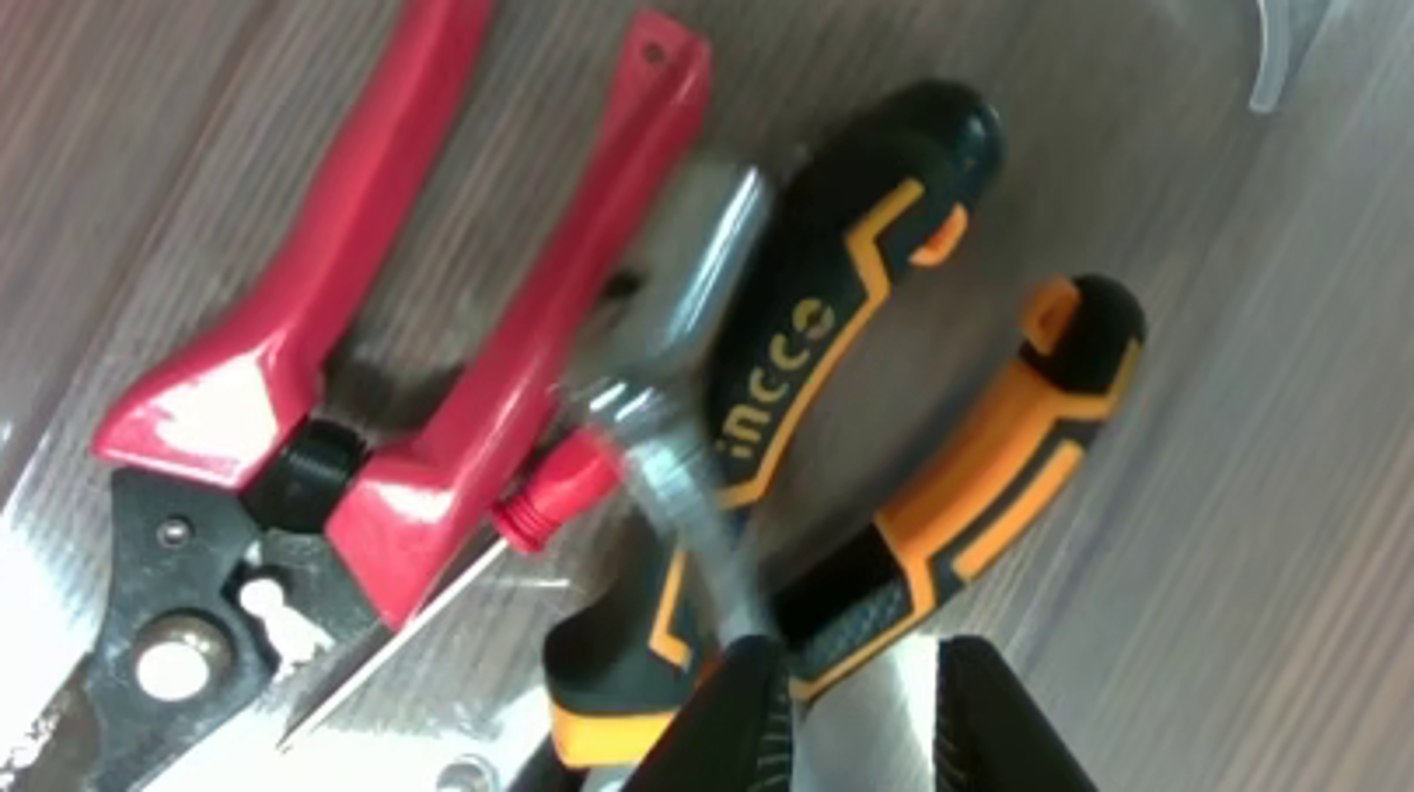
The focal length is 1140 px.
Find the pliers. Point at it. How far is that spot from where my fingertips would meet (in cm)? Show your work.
Where the fingertips would meet: pixel (860, 691), depth: about 9.5 cm
Pliers: pixel (291, 525), depth: about 16.2 cm
Forward = object depth - fingertip depth = 16.2 - 9.5 = 6.7 cm
Right of the fingertips: about -8.3 cm
Down from the fingertips: about 0.0 cm
Straight-line distance = sqrt(forward^2 + right^2 + down^2) = sqrt(6.7^2 + (-8.3)^2 + 0.0^2) = 10.7 cm
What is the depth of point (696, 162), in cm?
18.1
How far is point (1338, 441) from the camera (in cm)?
22.1
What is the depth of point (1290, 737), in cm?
22.5
